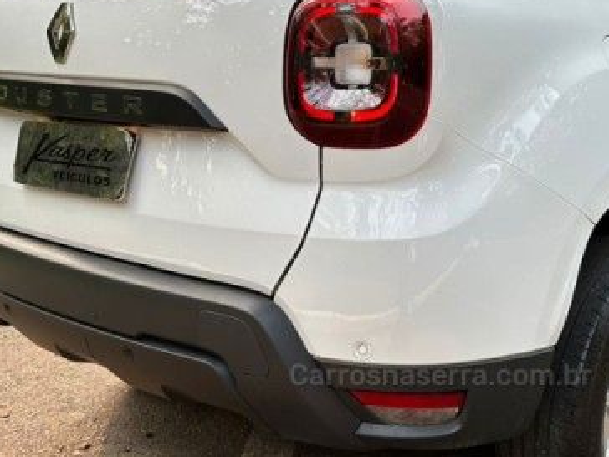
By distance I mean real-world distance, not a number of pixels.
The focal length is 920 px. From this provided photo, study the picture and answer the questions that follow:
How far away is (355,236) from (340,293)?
0.37 feet

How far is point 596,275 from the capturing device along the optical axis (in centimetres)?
199

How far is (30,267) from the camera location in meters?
2.25

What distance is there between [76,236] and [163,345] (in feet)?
1.22

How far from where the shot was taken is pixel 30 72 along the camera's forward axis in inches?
91.6

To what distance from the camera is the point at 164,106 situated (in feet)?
6.44

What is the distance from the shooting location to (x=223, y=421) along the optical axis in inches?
121

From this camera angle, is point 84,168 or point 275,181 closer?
point 275,181

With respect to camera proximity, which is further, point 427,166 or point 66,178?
point 66,178

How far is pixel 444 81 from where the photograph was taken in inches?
66.9

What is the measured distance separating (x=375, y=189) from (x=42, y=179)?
0.93 meters

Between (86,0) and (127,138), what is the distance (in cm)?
34

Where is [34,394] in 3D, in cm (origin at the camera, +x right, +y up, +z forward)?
(-90, -56, 335)

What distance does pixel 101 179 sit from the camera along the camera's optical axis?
212cm

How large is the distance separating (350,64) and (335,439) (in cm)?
75

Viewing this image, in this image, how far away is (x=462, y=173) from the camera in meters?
1.73

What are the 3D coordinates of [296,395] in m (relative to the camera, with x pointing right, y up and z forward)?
(-0.01, -0.32, 1.84)

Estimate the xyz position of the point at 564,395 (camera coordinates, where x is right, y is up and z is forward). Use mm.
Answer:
(552, -357, 1921)

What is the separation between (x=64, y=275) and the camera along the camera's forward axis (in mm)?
2160

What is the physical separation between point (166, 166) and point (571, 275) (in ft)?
2.91

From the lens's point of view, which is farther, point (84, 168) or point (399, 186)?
point (84, 168)
